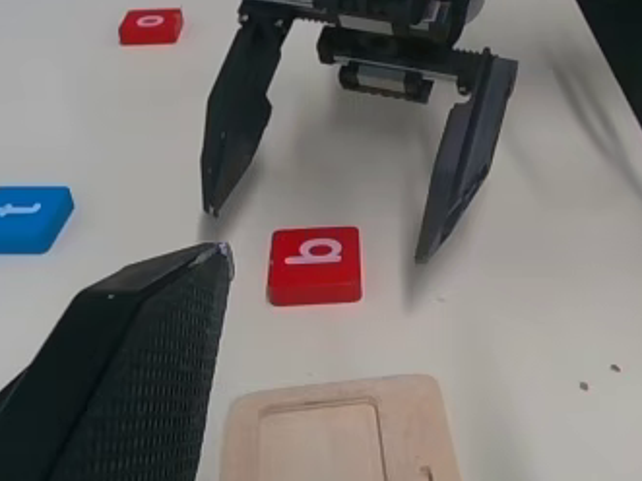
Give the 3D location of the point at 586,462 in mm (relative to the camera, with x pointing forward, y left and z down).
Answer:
(220, -79, 66)

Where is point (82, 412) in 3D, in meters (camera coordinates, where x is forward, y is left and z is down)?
(0.067, 0.019, 0.014)

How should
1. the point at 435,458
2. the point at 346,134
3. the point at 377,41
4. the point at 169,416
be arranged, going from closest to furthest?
the point at 169,416, the point at 435,458, the point at 377,41, the point at 346,134

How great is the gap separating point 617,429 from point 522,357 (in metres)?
0.040

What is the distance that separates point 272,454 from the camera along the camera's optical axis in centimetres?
23.6

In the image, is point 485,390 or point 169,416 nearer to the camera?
point 169,416

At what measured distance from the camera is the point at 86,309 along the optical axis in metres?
0.078

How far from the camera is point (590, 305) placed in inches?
10.69

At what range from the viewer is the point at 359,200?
33.4 cm

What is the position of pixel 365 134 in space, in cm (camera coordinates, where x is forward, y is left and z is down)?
(37.5, -2.3, -5.2)

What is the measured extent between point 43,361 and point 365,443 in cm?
17.6

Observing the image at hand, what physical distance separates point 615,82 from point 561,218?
0.128 metres

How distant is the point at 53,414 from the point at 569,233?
26.9 centimetres

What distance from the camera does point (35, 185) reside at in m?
0.365

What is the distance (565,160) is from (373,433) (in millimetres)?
174

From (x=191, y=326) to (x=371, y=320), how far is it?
0.622ft

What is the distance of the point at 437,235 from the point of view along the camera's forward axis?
0.275m

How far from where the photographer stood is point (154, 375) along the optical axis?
80mm

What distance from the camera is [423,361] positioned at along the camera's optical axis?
26.0 cm

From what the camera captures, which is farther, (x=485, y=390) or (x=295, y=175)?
(x=295, y=175)

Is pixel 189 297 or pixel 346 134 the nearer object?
pixel 189 297

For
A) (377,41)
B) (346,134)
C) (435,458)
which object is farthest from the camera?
(346,134)

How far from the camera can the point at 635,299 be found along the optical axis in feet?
0.888
